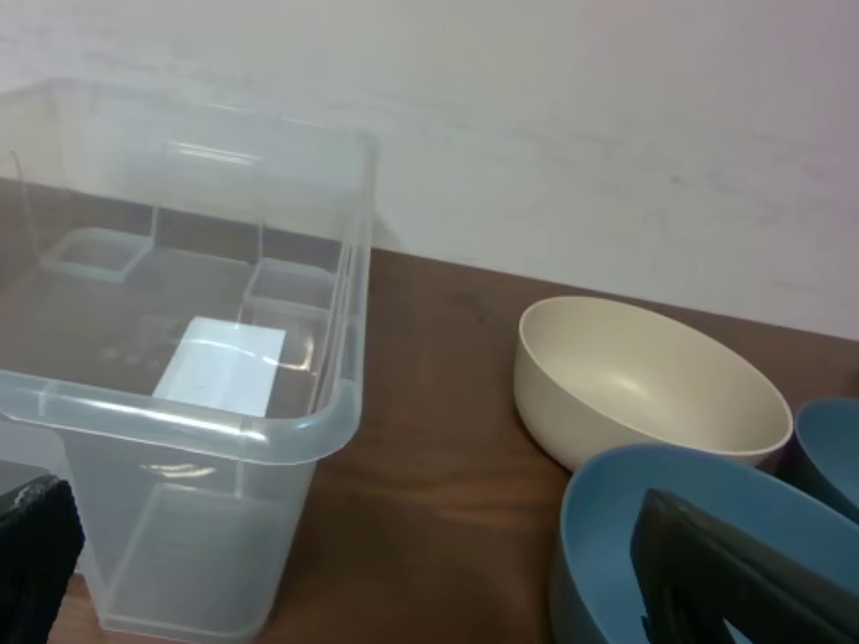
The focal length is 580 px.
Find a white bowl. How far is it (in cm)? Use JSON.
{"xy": [629, 381], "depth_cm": 45.0}
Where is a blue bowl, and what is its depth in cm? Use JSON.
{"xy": [748, 499], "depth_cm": 29.0}
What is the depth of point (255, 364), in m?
0.411
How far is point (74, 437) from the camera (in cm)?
16.9
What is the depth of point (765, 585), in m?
0.065
